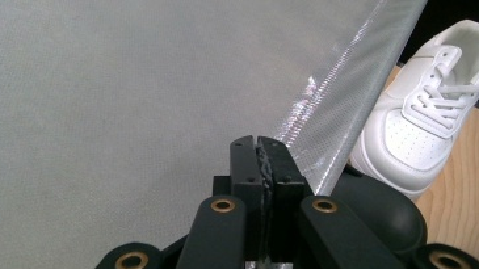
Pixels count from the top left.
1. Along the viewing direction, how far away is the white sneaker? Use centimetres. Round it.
Approximately 31 cm.
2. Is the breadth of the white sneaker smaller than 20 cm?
Yep.
